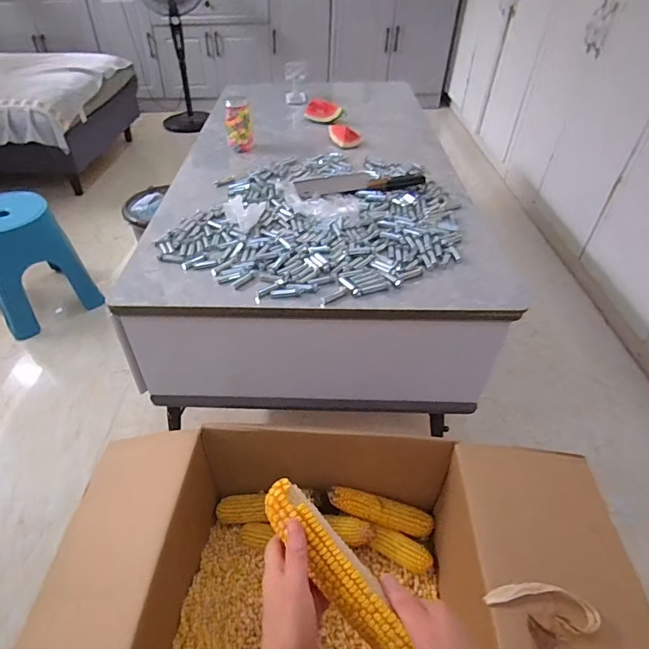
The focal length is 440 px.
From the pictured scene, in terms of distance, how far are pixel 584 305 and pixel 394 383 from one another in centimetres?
113.6

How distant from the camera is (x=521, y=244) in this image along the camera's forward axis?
2.195 metres

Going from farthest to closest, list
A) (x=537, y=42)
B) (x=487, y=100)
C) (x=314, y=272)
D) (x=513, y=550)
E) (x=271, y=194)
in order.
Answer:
(x=487, y=100) > (x=537, y=42) > (x=271, y=194) > (x=314, y=272) > (x=513, y=550)

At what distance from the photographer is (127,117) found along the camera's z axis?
2423mm

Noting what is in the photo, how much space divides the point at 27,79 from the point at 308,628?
2383mm

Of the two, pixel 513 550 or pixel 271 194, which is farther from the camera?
pixel 271 194

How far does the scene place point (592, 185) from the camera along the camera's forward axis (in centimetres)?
158.2

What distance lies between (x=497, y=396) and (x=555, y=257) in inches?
33.55

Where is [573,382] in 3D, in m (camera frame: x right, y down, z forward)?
(0.706, 0.173, 1.324)

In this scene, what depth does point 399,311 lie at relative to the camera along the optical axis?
29.24 inches

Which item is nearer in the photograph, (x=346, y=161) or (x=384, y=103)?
(x=346, y=161)

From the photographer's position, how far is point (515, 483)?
0.686 metres

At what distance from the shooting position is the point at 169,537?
0.635 m

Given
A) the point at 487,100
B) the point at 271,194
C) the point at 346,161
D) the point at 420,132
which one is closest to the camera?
the point at 271,194

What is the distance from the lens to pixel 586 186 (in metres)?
1.619

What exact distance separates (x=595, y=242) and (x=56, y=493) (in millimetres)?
1743

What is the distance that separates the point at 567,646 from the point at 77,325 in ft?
4.713

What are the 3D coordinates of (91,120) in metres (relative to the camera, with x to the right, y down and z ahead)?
(-1.109, -0.954, 2.066)

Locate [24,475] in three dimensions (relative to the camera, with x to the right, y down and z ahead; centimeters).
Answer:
(-72.6, 36.3, 98.0)

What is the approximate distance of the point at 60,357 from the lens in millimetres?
1299

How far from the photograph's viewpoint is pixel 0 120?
173.2cm

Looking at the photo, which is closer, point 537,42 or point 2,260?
point 2,260

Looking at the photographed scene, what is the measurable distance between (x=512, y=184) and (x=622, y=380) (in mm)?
1160
